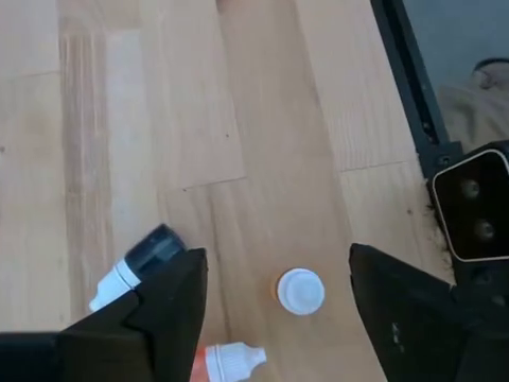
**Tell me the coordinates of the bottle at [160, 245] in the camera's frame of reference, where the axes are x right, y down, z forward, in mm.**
-37, 23, 152

